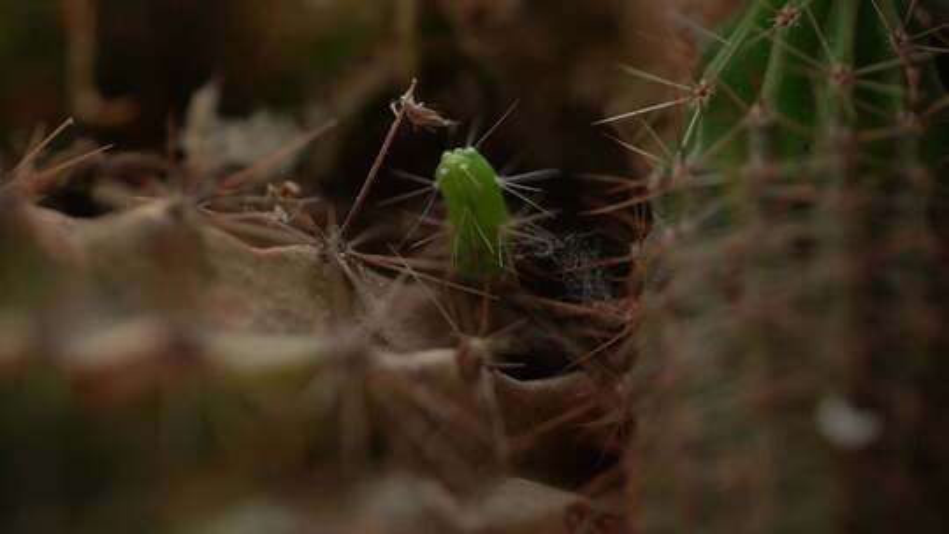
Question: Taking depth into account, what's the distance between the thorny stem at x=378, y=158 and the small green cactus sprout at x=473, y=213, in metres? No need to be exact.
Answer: approx. 0.02 metres

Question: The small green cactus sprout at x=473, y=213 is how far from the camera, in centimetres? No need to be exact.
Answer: approx. 29 centimetres

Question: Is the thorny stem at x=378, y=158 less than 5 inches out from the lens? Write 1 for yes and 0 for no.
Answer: 0

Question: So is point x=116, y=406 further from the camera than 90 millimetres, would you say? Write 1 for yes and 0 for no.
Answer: 1

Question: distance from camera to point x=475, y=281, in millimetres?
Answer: approx. 293 millimetres

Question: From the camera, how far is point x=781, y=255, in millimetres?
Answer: approx. 242 millimetres

